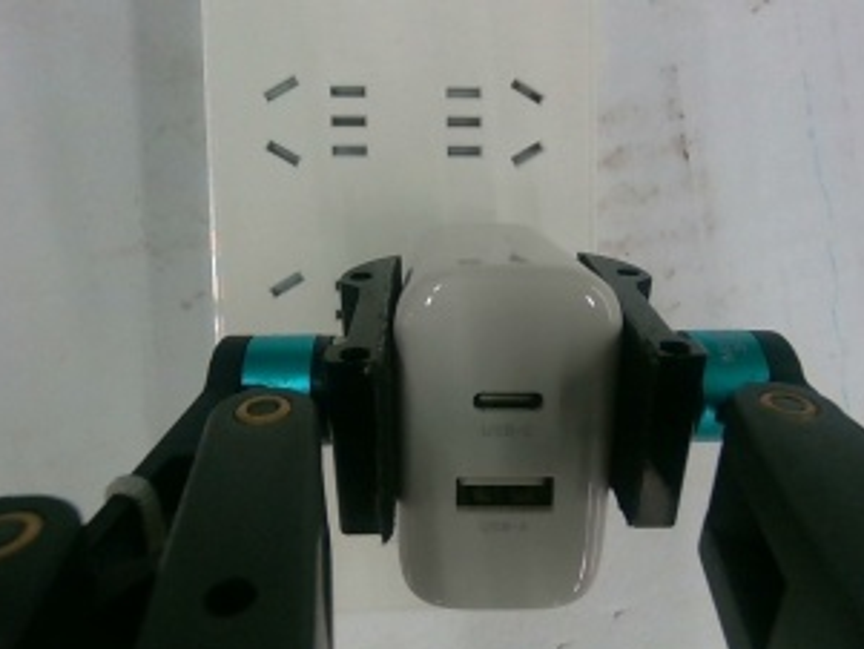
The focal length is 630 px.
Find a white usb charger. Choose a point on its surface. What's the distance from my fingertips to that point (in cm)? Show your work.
Where the fingertips would meet: pixel (487, 380), depth: about 11.2 cm
White usb charger: pixel (506, 432), depth: about 9.4 cm
Forward = object depth - fingertip depth = 9.4 - 11.2 = -1.8 cm
Right of the fingertips: about 0.1 cm
Down from the fingertips: about 0.7 cm
Distance = sqrt(forward^2 + right^2 + down^2) = sqrt((-1.8)^2 + 0.1^2 + 0.7^2) = 1.9 cm
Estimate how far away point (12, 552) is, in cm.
5.3
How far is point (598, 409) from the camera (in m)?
0.094
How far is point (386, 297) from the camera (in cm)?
10.1
